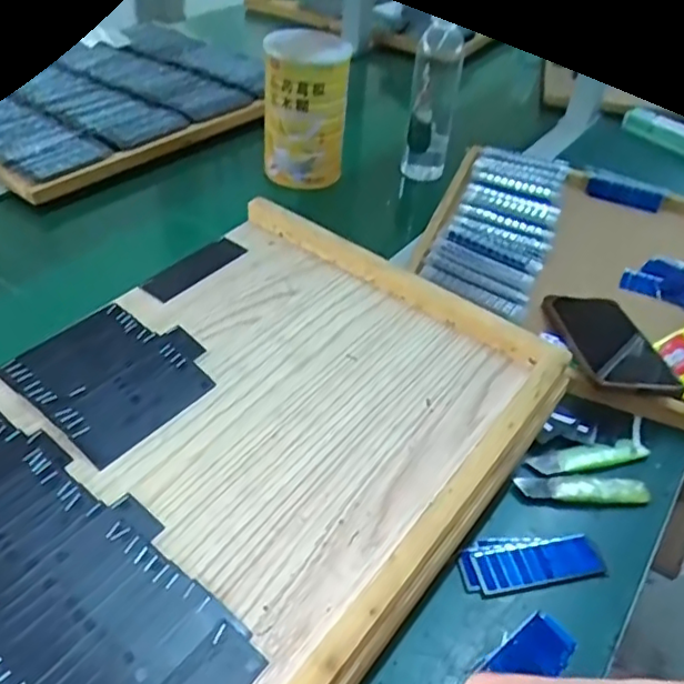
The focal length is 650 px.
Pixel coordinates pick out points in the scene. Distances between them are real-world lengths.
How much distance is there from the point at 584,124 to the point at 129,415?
1.015 m

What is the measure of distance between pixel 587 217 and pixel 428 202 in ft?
0.787

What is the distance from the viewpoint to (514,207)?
76.9cm

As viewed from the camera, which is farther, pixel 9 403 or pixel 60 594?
pixel 9 403

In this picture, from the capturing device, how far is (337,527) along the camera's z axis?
367mm

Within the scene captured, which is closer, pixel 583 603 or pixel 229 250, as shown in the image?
pixel 583 603

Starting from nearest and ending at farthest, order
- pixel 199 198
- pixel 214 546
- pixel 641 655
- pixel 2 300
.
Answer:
pixel 214 546, pixel 2 300, pixel 199 198, pixel 641 655

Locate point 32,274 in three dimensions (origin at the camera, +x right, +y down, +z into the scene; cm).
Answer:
(-31.4, -6.8, 66.3)

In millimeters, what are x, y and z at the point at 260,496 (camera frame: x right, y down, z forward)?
(-47, 89, 376)

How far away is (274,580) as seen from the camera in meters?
0.338

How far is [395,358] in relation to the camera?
1.527 ft

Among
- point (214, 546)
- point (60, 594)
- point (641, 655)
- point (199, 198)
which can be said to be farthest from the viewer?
point (641, 655)

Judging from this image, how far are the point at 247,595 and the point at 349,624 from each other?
0.058m

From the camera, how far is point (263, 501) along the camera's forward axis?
37.4cm

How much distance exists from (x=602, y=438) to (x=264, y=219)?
13.40 inches

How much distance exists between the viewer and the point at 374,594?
320mm

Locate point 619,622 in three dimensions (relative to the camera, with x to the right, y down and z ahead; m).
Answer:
(0.182, 0.185, 0.430)

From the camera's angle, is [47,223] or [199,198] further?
[199,198]

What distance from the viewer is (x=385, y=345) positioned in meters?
0.475

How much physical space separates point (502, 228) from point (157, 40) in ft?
2.354

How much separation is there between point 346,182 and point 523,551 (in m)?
1.084

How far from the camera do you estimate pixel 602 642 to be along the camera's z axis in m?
0.420

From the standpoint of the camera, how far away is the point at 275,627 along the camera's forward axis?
32.1 cm
